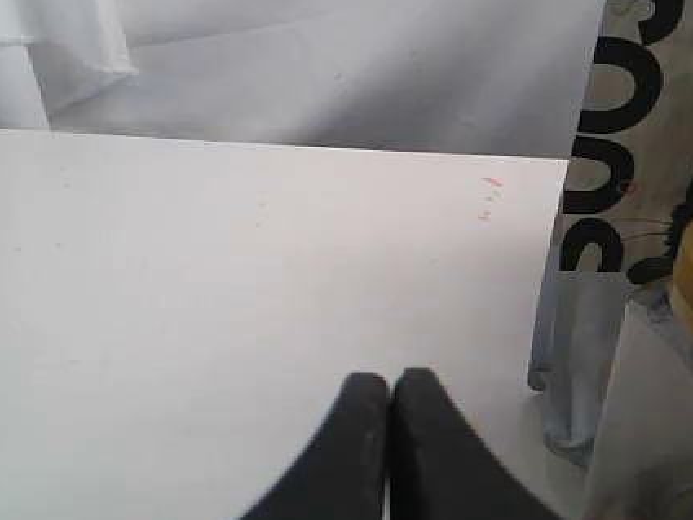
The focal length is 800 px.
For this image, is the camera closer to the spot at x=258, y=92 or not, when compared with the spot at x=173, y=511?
No.
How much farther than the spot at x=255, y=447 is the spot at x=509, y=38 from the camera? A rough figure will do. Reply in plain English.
Behind the spot at x=255, y=447, at a greater camera distance, sits the spot at x=509, y=38, by 370 mm.
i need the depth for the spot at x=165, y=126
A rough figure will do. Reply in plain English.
The spot at x=165, y=126 lies at roughly 760 mm from the camera.
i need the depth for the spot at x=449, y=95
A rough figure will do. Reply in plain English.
Relative to the camera, the spot at x=449, y=95 sits at a depth of 775 mm.
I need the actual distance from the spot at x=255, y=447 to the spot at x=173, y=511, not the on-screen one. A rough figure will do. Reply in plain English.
The spot at x=255, y=447 and the spot at x=173, y=511 are 47 mm apart.
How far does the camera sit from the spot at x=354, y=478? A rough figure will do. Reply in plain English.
The image puts the spot at x=354, y=478 at a depth of 85 mm.
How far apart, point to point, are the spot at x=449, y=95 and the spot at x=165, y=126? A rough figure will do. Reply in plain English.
Taking depth into account, the spot at x=449, y=95 and the spot at x=165, y=126 are 272 mm apart.
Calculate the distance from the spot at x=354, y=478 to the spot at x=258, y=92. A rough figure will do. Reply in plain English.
A straight line from the spot at x=354, y=478 to the spot at x=258, y=92 would be 693 mm long.
